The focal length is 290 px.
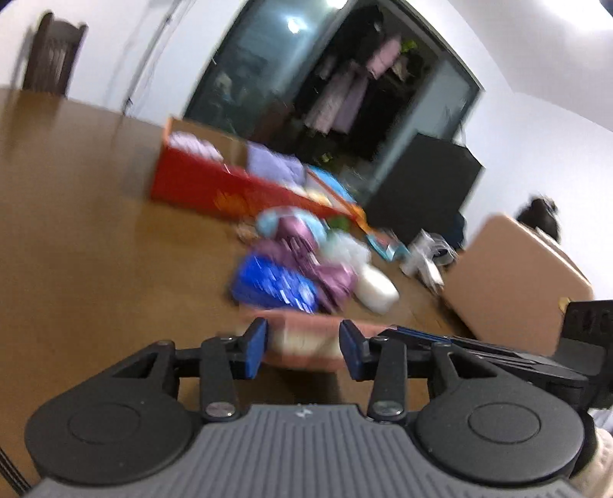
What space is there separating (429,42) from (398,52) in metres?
0.36

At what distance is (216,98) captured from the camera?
174.8 cm

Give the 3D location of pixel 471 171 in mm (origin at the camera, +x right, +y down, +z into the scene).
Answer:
(417, -212, 615)

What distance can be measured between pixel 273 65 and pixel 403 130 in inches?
50.67

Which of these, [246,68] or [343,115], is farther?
[343,115]

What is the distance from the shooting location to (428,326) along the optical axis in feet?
1.38

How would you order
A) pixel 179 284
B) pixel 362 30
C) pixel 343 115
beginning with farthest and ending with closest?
pixel 343 115, pixel 362 30, pixel 179 284

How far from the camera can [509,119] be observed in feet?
6.88

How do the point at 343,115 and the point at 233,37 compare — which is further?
the point at 343,115

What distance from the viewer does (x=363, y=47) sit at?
83.47 inches

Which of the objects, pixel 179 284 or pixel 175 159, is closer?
pixel 179 284

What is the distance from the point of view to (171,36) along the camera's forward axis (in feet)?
4.04

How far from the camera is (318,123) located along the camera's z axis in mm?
3007

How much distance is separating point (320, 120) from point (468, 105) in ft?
5.42

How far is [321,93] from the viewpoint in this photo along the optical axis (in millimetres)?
2956

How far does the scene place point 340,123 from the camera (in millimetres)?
3024

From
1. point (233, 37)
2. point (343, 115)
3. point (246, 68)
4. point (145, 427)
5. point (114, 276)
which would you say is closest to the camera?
point (145, 427)

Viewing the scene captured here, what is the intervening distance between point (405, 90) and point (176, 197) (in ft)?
11.04

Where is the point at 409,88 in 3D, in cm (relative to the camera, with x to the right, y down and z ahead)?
(119.6, -192.9, 273.7)

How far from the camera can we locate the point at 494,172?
2.20 meters

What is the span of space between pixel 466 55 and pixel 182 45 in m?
2.45

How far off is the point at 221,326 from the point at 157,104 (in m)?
1.86

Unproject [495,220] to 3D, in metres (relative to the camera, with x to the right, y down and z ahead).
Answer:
(0.381, -0.072, 0.483)
